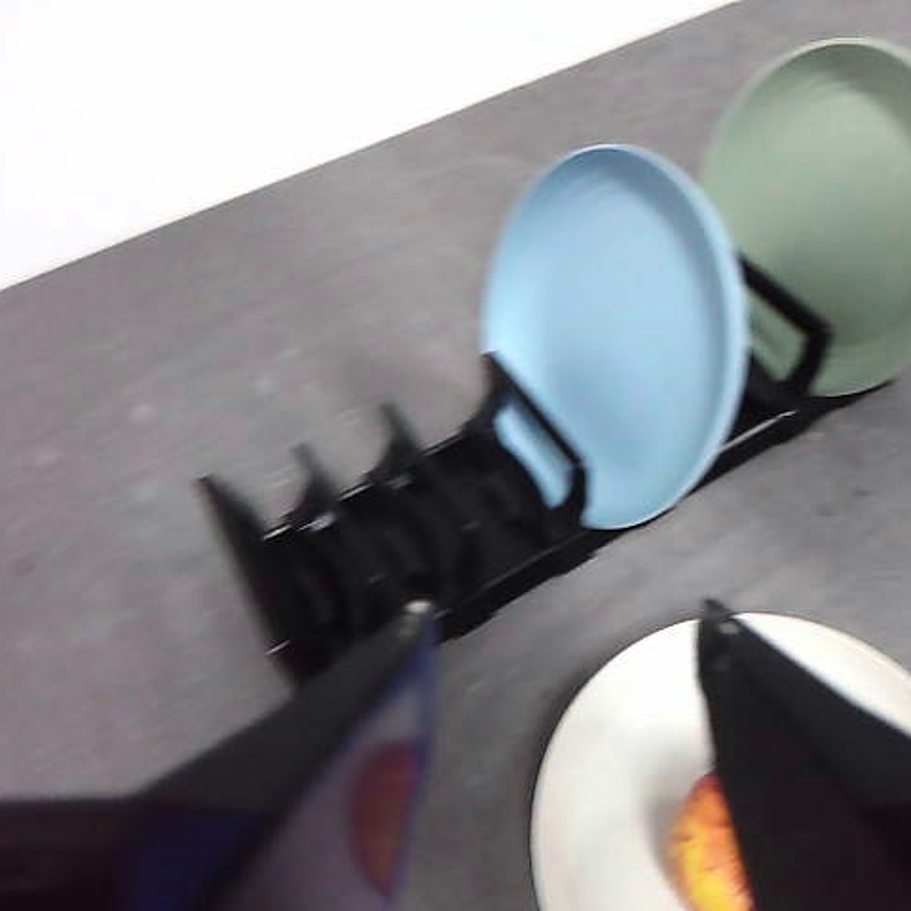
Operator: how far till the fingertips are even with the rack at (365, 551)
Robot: about 32.3 cm
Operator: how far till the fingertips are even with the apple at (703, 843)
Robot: about 15.1 cm
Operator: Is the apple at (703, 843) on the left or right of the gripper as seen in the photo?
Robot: right
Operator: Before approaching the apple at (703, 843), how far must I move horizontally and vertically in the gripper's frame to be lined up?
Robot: 5.4 cm right; 19.1 cm down
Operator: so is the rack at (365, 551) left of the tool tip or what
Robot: yes
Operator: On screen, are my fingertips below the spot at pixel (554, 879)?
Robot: no
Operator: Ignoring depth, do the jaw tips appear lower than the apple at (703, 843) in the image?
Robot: no
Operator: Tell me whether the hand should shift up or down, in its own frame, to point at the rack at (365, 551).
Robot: down
